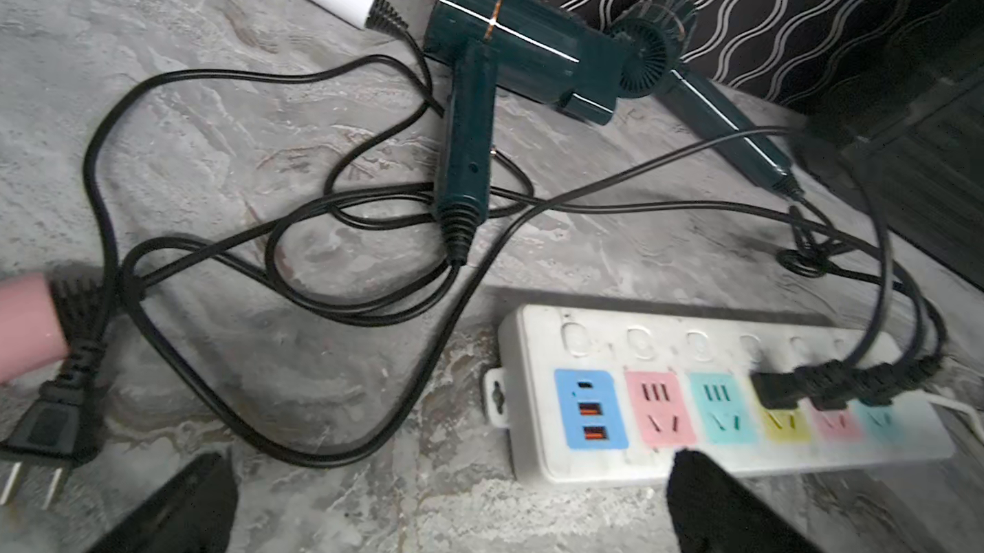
How far does the white power strip at (613, 388) sit from the gripper fingertips?
[a] 15.9cm [b] 23.4cm
a
Estimate how far the black plug at (53, 437) sits to the left or right of the gripper tips.
[a] right: 13.8cm [b] left: 13.8cm
b
If the hand keeps moving straight where it points, how far until the fingertips are level with the black plug at (53, 437)?
[a] 4.8cm [b] 2.2cm
a
